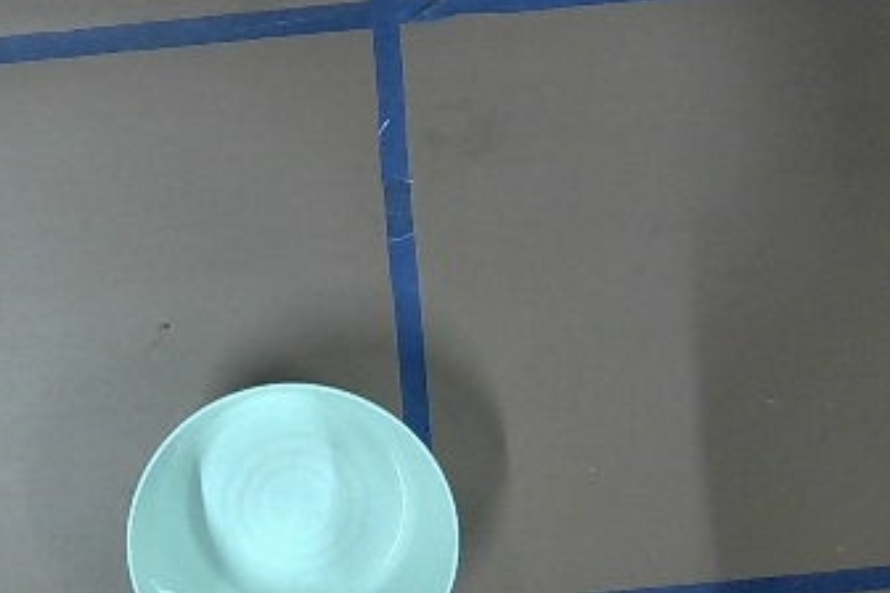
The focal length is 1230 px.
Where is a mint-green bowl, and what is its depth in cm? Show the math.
Position in the image: (292, 538)
Endpoints: (125, 541), (459, 541)
Size in the image = 459 - 125 = 334 px
True size ~ 12.1 cm
Distance = focal length * true size / size in the image = 1230 * 12.1 / 334 = 44.6 cm
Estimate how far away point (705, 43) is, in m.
0.454
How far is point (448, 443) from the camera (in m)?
0.479
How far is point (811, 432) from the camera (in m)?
0.480
